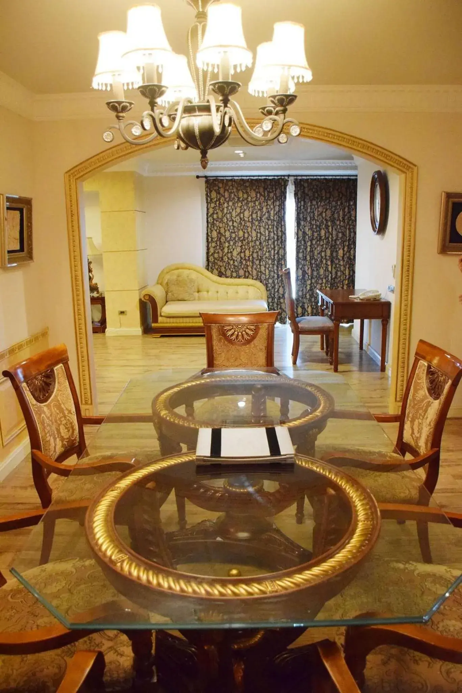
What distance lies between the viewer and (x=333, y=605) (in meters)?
1.12

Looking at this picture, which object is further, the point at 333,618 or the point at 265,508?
the point at 265,508

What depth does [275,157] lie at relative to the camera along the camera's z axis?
738cm

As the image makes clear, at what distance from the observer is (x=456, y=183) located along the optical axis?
3791 millimetres

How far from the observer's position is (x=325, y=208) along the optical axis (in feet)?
26.8

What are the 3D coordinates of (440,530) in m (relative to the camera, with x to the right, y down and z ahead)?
(0.62, 0.55, 1.54)

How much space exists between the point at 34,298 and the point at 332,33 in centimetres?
260

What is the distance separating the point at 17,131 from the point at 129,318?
4397 millimetres

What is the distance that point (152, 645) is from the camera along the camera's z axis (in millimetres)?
1444

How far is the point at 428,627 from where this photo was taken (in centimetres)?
136

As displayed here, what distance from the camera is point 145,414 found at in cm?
236

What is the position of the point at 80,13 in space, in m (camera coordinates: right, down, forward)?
(-0.67, -1.47, 2.29)

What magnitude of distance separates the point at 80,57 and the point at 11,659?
9.36 feet

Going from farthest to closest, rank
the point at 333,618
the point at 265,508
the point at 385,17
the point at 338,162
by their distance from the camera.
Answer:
the point at 338,162 > the point at 385,17 > the point at 265,508 > the point at 333,618

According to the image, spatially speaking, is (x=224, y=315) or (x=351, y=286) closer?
(x=224, y=315)

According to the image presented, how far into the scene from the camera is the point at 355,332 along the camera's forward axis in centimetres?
721

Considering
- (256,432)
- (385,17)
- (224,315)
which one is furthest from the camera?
(224,315)

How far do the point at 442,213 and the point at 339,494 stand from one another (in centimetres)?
293

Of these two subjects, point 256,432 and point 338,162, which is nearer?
point 256,432

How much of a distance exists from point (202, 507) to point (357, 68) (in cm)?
285

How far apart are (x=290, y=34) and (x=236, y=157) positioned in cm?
571

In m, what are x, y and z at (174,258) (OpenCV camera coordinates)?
(-0.93, -1.45, 8.52)

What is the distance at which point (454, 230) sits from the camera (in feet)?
12.5
